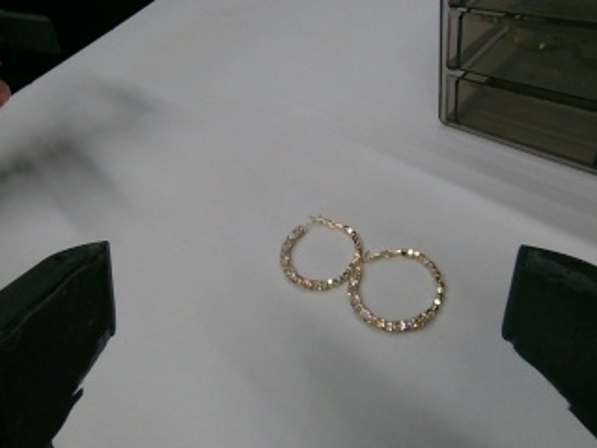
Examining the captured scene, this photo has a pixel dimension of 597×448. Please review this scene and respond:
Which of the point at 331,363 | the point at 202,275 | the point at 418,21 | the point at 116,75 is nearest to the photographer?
the point at 331,363

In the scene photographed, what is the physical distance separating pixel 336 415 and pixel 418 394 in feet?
0.111

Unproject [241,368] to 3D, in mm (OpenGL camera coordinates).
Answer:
(-27, -68, -190)

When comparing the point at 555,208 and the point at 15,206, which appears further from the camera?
the point at 15,206

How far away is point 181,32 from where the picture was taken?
45.0 centimetres

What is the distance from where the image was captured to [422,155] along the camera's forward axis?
240 millimetres

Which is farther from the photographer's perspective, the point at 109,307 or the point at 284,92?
the point at 284,92

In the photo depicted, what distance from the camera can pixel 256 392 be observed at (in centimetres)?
18.1

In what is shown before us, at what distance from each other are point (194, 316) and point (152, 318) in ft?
0.090

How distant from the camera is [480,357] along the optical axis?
0.168m

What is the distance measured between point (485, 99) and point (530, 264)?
6.61 inches

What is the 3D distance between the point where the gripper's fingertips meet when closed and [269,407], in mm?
98

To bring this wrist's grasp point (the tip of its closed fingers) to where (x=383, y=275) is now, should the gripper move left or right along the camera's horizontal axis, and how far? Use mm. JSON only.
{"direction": "right", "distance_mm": 41}

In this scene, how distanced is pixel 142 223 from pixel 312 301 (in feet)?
0.455

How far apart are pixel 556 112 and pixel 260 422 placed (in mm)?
194

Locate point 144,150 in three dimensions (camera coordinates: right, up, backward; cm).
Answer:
(-12.7, 6.1, -32.5)

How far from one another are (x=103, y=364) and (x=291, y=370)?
0.106 meters

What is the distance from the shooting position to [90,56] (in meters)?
0.490

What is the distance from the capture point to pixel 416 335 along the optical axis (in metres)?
0.179

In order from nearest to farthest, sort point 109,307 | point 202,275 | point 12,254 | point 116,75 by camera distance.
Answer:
point 109,307 → point 202,275 → point 12,254 → point 116,75

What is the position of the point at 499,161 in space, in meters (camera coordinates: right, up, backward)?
(0.106, 0.033, -0.224)

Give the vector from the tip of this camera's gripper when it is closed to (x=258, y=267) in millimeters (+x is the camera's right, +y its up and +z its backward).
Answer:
(-22, -18, -111)

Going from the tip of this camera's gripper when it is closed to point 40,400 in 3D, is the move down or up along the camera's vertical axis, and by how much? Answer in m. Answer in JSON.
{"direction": "down", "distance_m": 0.020}

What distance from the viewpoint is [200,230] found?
25.3 centimetres

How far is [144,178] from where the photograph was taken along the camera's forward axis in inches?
11.91

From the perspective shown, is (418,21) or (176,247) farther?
(418,21)

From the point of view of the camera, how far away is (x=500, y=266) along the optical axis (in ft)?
0.618
